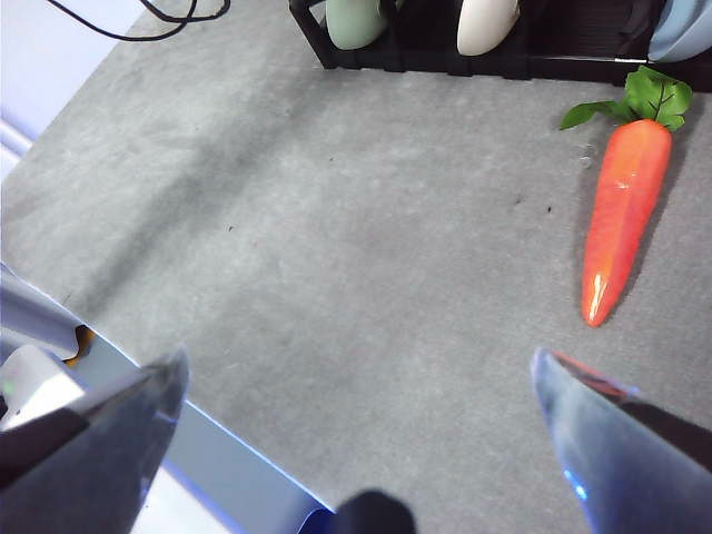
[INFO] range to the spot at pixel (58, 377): 0.50 metres
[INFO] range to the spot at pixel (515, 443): 0.30 metres
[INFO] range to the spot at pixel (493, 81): 0.45 metres
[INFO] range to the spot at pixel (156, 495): 0.39 metres
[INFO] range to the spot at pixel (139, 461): 0.11 metres
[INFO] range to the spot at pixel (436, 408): 0.33 metres
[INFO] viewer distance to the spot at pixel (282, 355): 0.40 metres
